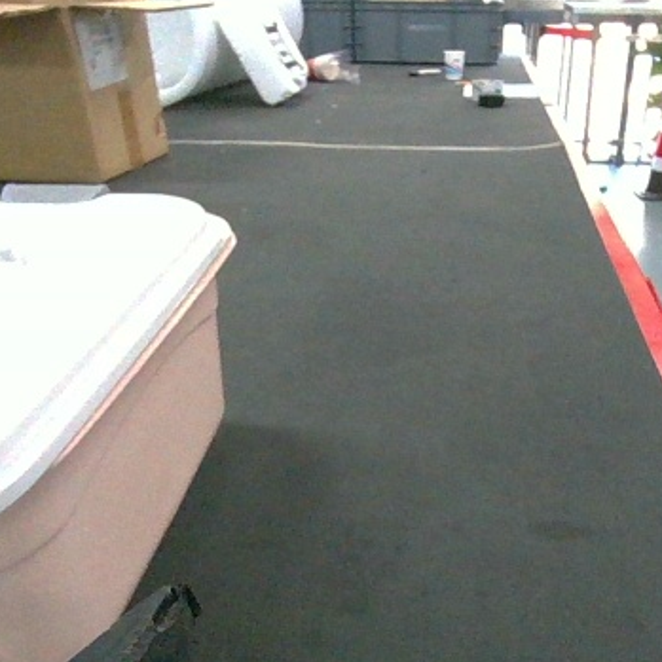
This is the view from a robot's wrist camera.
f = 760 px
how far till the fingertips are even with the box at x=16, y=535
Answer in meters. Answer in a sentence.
Ignoring sideways offset, the box at x=16, y=535 is ahead of the fingertips along the approach axis by 0.139 m.
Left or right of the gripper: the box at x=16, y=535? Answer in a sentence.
To bring the tool in line with the box at x=16, y=535, nudge it left.
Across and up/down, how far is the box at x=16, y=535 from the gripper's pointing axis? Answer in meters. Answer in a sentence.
Aligning the claw with the box at x=16, y=535 in the tool frame takes 0.158 m left and 0.097 m down.
